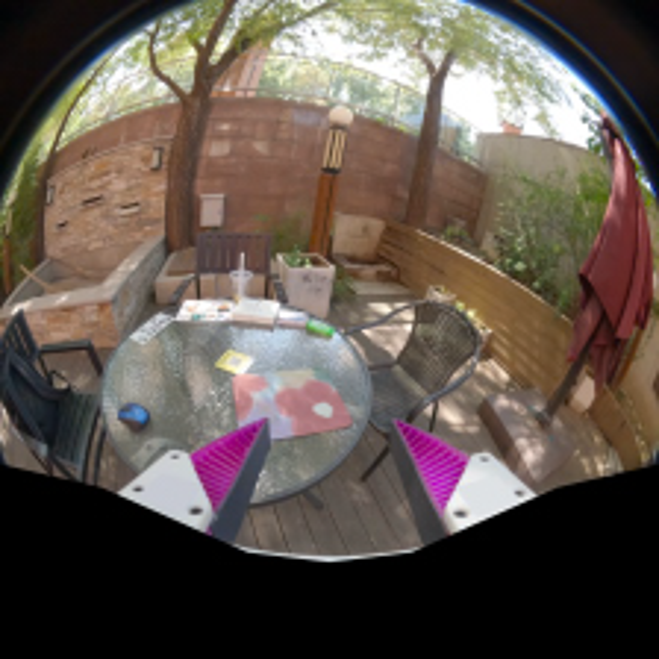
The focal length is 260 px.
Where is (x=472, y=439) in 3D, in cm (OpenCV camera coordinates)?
(95.8, 74.9, 142.2)

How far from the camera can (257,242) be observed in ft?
4.868

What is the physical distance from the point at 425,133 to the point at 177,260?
380.7cm

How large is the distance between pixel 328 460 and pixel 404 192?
439.9 centimetres

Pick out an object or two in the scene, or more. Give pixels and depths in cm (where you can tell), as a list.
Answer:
- wooden deck (386, 510): 98.2 cm
- red brick wall (266, 163): 293.0 cm
- wooden slatted fence (486, 295): 232.4 cm
- mouse (133, 416): 40.6 cm
- round glass-topped table (207, 407)
- red rectangular mat (310, 404): 59.4 cm

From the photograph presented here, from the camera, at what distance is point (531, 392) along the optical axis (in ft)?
5.378

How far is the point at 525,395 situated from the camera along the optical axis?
1601 millimetres

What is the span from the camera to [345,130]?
6.337 ft

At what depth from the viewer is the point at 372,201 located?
3.725m

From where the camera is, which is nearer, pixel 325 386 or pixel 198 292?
pixel 325 386

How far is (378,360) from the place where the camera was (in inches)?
78.83

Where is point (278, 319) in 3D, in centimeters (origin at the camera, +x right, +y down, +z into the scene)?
(-18.1, -3.3, 88.5)

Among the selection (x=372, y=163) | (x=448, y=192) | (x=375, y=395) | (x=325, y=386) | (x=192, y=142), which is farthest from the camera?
(x=448, y=192)

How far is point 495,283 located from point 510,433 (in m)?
1.560

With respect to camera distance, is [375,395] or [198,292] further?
[198,292]

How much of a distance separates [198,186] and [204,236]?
2.229 metres

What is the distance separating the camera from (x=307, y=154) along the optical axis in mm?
3043

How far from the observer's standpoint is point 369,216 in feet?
12.643
